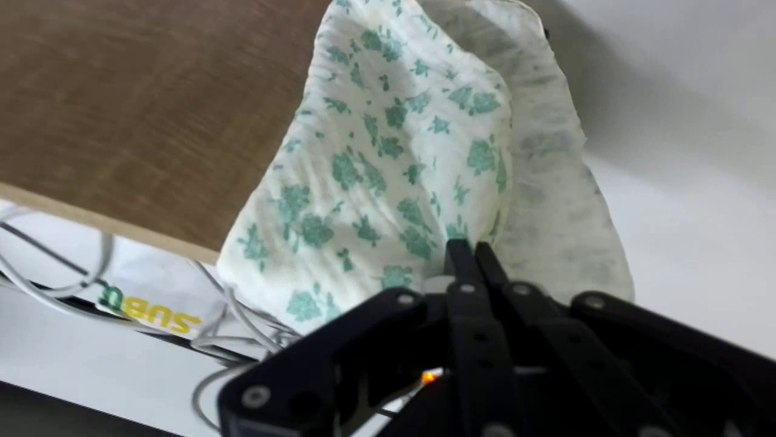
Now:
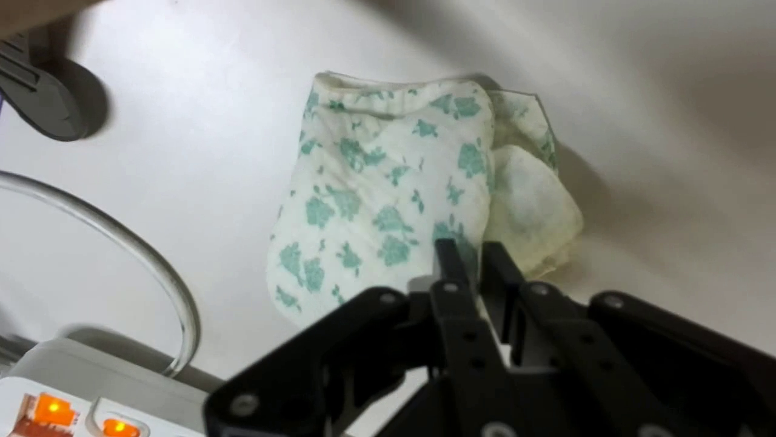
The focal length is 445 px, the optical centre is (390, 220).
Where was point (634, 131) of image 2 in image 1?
[710, 155]
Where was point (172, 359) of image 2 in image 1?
hidden
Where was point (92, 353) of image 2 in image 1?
hidden
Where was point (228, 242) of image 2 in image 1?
hidden
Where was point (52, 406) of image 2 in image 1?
hidden
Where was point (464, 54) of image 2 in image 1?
[598, 125]
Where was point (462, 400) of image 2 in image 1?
on the gripper
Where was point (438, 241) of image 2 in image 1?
moved
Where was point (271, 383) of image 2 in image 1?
on the gripper
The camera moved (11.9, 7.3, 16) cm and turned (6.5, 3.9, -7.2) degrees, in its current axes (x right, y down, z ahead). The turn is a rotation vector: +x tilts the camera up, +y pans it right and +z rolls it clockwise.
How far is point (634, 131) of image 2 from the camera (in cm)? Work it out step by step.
Match in image 1: (710, 155)
Lens distortion: small
Corrected for the turn = (710, 155) rotated by (-6.5, -3.9, 7.2) degrees = (667, 244)
Shift in y = 244 - 131 = 113 px
Pixels from centre = 244 - 220 = 24 px
Depth = (focal length * move down - pixels from centre * move ahead) / shift = (445 * 7.3 - 24 * 16) / 113 = (3248.5 - 384) / 113 = 2864.5 / 113 = 25.3 cm
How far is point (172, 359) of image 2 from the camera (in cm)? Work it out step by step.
Match in image 1: hidden, so can't triangulate
Estimated depth: about 31.2 cm
